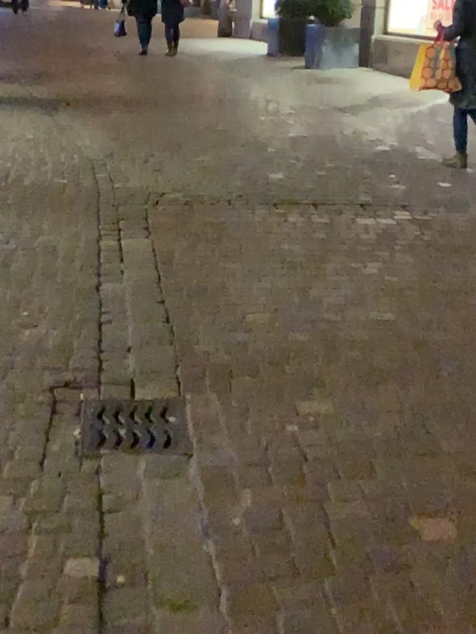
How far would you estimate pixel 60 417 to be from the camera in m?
3.25

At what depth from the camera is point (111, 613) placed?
2.32 meters

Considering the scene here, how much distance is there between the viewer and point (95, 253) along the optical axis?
16.2 ft

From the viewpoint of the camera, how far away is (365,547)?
2.59m

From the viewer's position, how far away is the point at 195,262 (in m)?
4.87

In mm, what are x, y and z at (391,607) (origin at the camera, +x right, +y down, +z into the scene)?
(333, 631, 2350)

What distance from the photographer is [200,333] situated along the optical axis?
4.03 meters

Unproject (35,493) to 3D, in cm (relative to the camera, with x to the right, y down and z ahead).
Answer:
(-52, 45, 280)

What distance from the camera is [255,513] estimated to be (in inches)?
108

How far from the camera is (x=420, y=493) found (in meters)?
2.86

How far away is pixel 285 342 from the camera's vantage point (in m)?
3.94
